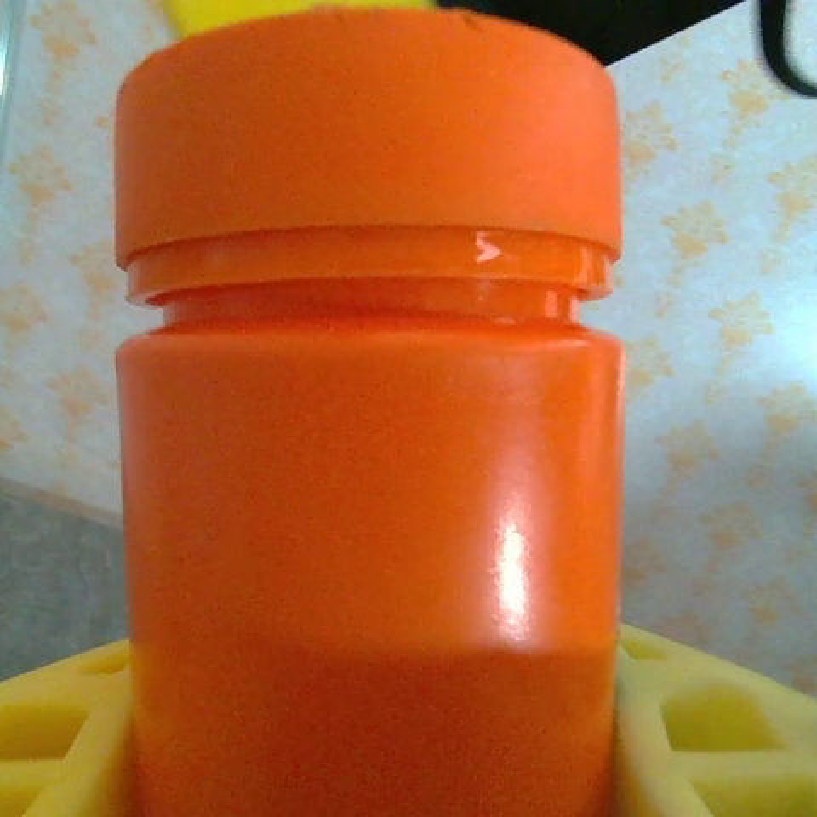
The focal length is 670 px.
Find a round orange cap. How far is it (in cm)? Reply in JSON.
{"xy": [341, 118], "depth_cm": 4.8}
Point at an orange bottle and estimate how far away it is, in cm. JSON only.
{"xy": [368, 199], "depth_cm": 4.9}
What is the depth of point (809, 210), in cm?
57.3
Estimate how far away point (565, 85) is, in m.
0.053
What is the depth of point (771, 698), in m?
0.063
